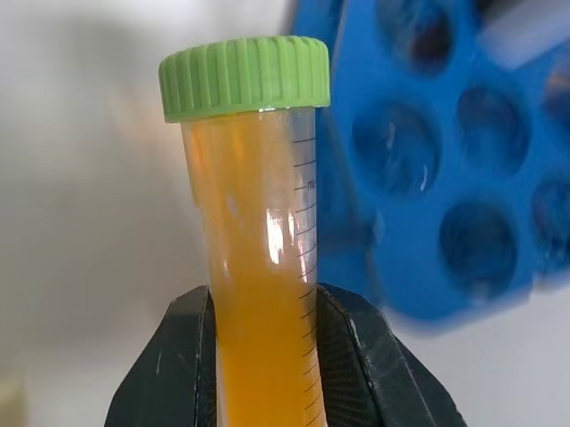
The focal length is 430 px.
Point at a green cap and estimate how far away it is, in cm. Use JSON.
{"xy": [244, 75], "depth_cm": 7.2}
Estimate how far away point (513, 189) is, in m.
0.130
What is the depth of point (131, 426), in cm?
6.0
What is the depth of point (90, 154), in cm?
12.4
